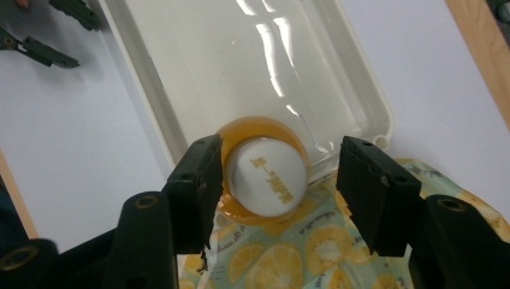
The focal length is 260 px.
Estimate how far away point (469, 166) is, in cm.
29.2
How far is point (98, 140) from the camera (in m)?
0.25
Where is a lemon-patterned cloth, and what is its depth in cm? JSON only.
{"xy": [303, 251], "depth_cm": 19.4}
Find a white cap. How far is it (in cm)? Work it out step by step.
Position in the image: (266, 176)
Endpoints: (240, 202), (294, 148)
Size in pixels = sqrt((294 - 240)**2 + (202 - 148)**2) = 76 px
True size ~ 3.9 cm
Depth = focal length * true size / size in pixels = 260 * 3.9 / 76 = 13.3 cm
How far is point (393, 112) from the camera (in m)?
0.29
